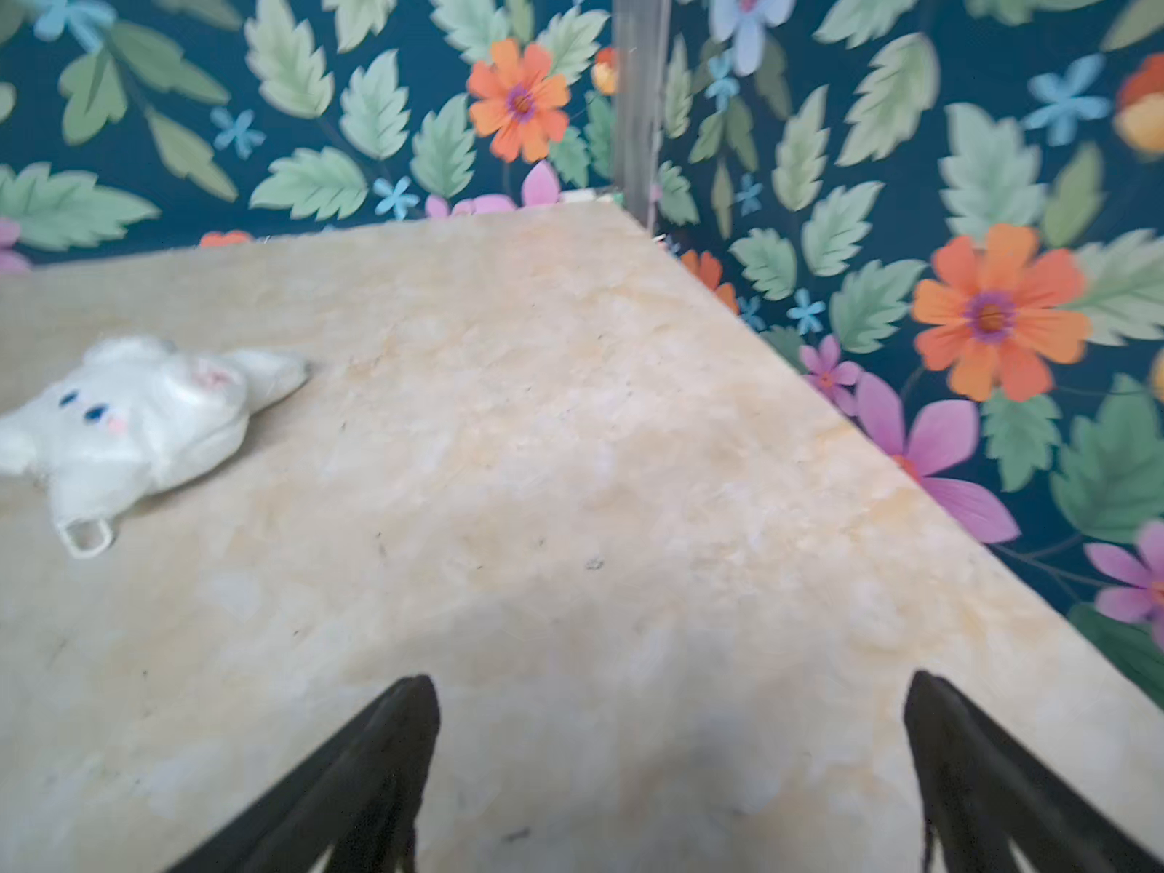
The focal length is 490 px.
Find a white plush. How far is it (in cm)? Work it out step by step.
Location: (130, 423)
Edge pixels: (90, 349), (188, 481)
Apparent size = √((188 − 90)² + (481 − 349)²) = 164 px
Real size ≈ 6.9 cm
Distance = focal length × real size / apparent size = 490 × 6.9 / 164 = 20.6 cm
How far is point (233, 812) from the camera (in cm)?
14.4
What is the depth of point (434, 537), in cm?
21.3
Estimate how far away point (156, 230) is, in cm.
35.0
